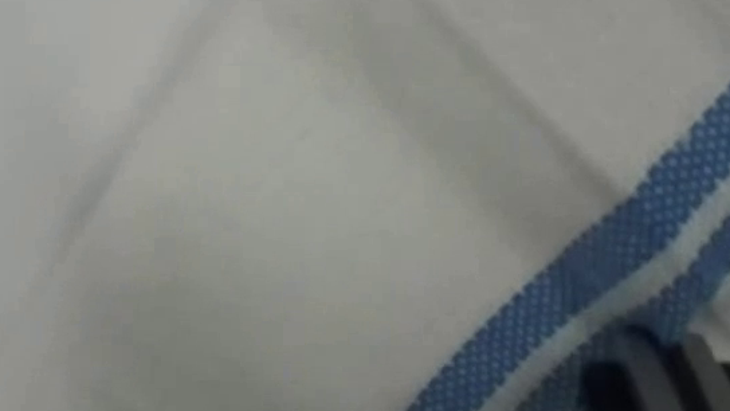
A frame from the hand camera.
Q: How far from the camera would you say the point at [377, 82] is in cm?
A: about 17.2 cm
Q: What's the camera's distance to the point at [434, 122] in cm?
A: about 17.0 cm
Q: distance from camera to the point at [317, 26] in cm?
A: about 17.4 cm
